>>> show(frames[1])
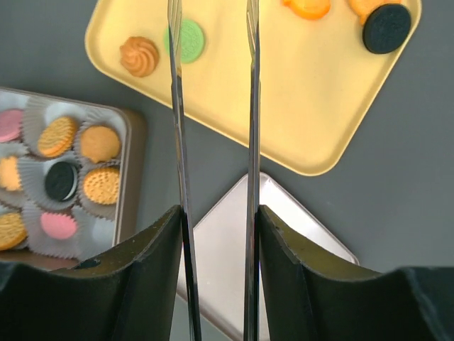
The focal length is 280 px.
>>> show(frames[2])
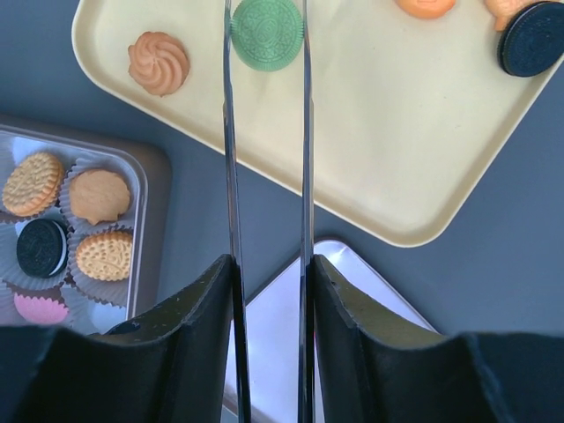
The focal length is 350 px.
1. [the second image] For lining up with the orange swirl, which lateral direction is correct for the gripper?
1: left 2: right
1
